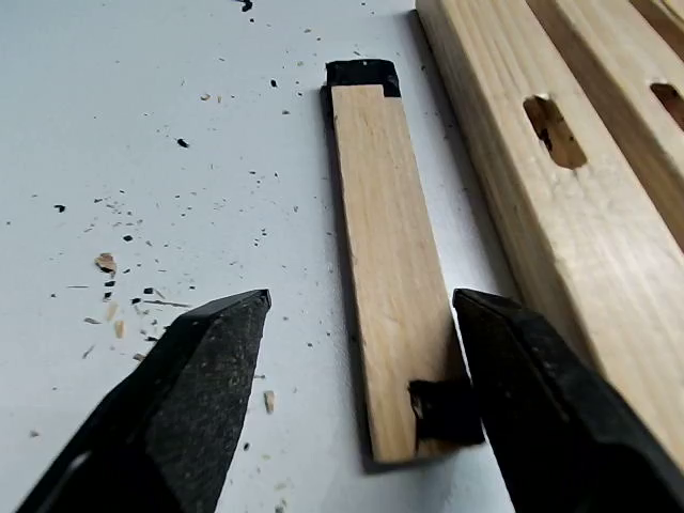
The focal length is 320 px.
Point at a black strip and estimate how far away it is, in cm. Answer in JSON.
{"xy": [364, 72], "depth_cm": 14.1}
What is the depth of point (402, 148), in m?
0.123
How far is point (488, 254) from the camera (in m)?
0.122
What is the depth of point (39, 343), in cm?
10.7
